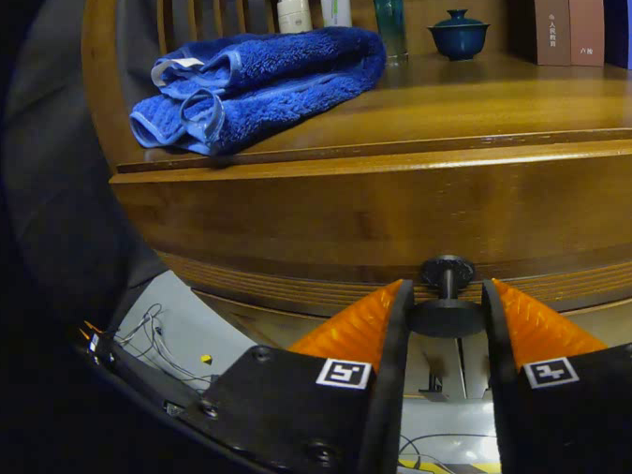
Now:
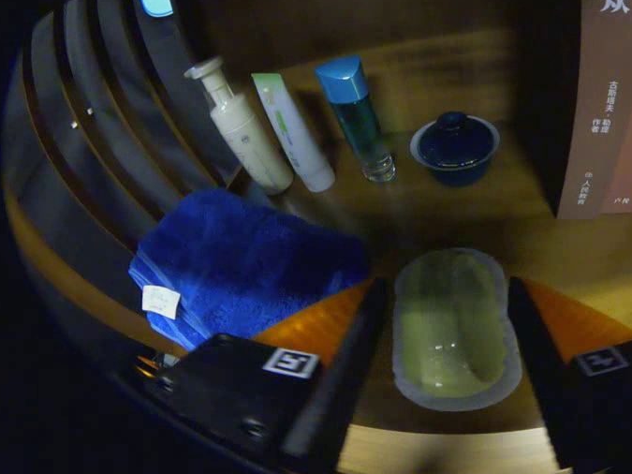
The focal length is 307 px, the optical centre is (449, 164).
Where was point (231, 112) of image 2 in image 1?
[294, 2]
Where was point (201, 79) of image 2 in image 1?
out of view
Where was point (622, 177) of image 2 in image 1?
[577, 26]
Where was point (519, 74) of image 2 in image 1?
[505, 12]
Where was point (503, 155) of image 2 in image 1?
[498, 54]
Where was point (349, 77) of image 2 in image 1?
out of view
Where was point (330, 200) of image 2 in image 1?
hidden
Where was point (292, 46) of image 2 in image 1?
out of view
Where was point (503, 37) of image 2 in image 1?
out of view
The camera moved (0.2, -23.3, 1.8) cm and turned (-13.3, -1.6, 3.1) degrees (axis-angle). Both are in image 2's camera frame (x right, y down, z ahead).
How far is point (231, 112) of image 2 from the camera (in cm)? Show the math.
Same point in image 1: (294, 2)
Lens distortion: too large to triangulate
Depth ≈ 23.2 cm
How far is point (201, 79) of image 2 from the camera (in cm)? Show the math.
Same point in image 1: out of view, so can't triangulate
Depth ≈ 20.2 cm
